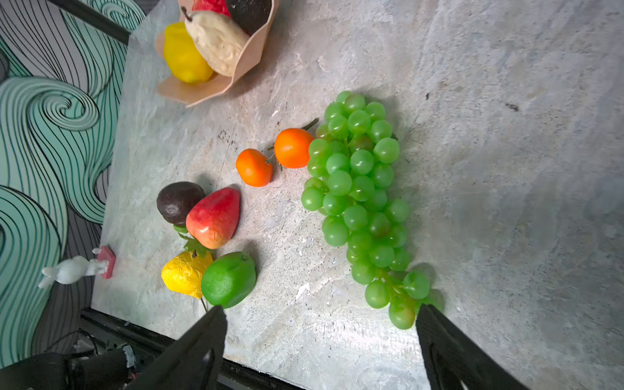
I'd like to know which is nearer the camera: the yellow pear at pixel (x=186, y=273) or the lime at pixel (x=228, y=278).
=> the lime
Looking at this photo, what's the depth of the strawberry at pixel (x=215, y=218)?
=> approx. 258 mm
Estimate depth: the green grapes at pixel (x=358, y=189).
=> approx. 160 mm
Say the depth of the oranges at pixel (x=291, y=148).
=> approx. 214 mm
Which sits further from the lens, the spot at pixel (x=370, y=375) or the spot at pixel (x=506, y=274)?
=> the spot at pixel (x=370, y=375)
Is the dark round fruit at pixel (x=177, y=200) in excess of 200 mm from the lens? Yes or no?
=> yes
